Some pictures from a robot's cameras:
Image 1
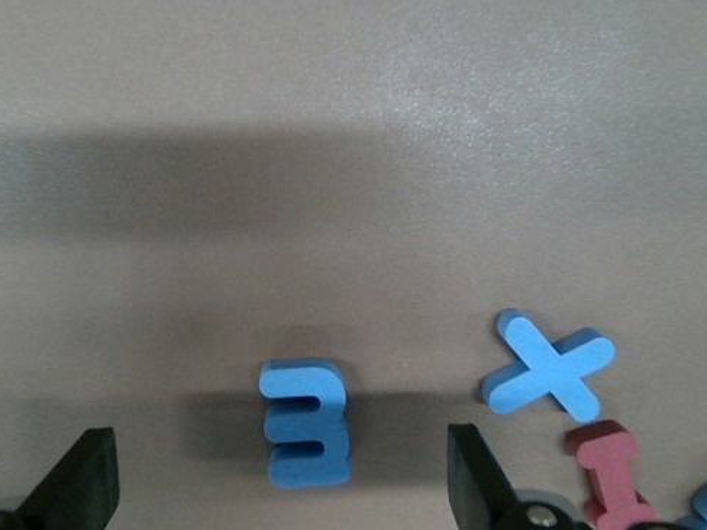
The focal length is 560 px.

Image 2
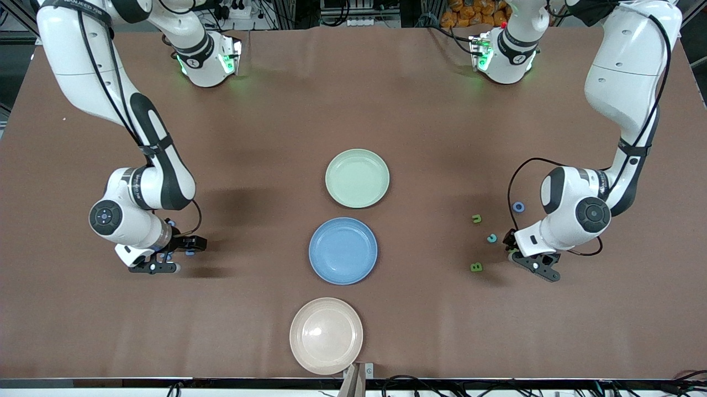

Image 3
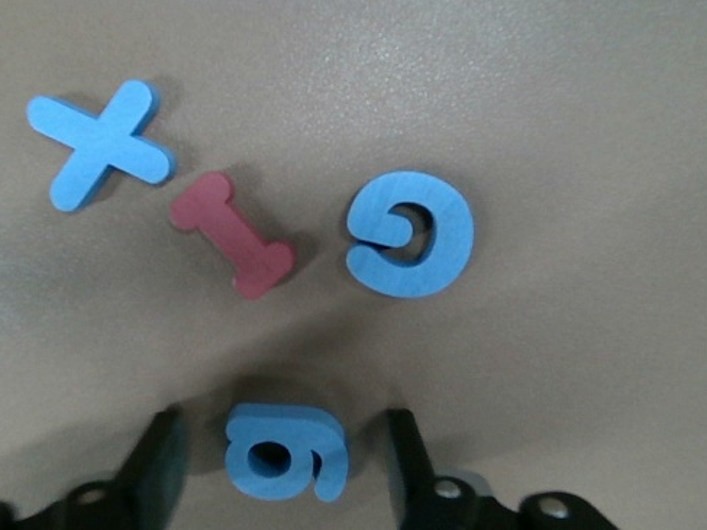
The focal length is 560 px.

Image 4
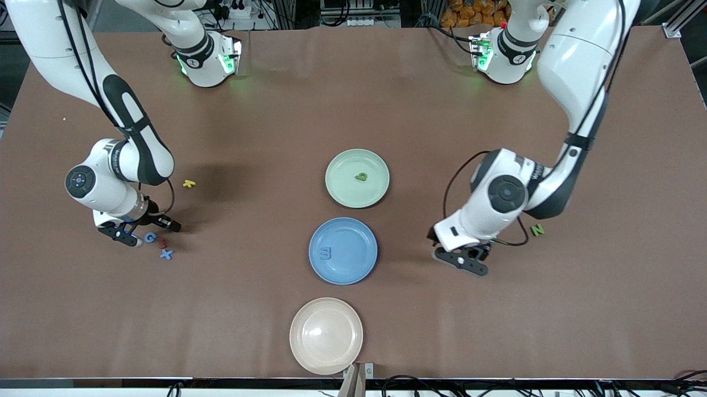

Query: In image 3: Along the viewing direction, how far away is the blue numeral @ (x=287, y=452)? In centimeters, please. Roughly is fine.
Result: 15 cm
